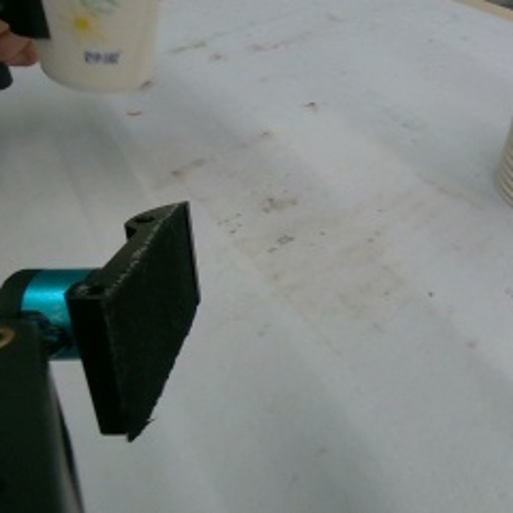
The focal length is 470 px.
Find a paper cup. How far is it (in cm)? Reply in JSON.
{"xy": [95, 52], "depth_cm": 20.6}
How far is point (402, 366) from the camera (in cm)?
20.0
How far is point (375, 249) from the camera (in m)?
0.248
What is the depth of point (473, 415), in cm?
18.4
